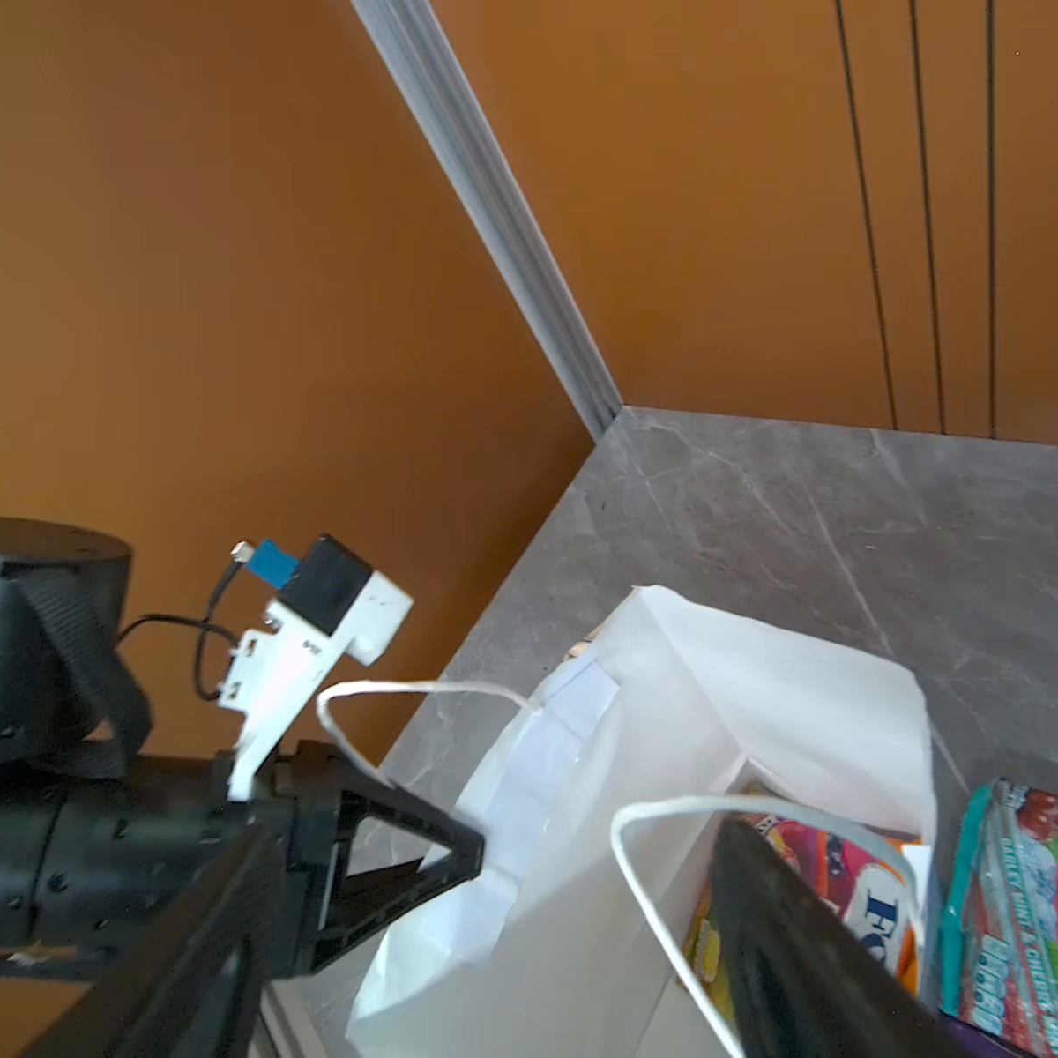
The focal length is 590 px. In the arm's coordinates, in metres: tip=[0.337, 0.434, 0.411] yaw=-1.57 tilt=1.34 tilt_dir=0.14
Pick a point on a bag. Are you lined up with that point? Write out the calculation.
Bag: at (738, 703)
Spot straight below the gripper: below the picture
Offset right in the picture ≈ 0.022 m
Offset up in the picture ≈ 0.139 m
Picture right, in the arm's axes = (cos(yaw), sin(yaw)) = (cos(-1.57), sin(-1.57)) = (0.001, -1.000)
Picture up, in the arm's axes = (-sin(yaw), cos(yaw)) = (1.000, 0.001)
Move = offset right * picture right + offset up * picture up = 0.022 * (0.001, -1.000) + 0.139 * (1.000, 0.001) = (0.139, -0.022) m
Target = tip + move = (0.337, 0.434) + (0.139, -0.022) = (0.476, 0.412) m
Length of the move = sqrt(0.139^2 + (-0.022)^2) = 0.141 m
Lined up (within 0.02 m)? 0.141 >= 0.02, so no
